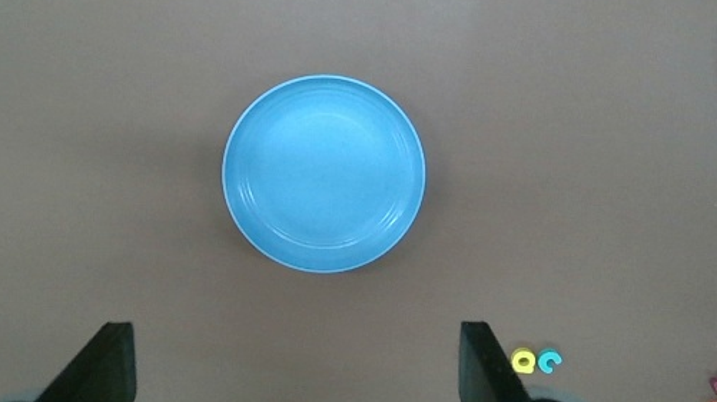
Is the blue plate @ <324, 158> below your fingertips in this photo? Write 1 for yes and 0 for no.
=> 0
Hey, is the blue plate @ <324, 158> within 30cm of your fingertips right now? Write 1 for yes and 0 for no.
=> 0
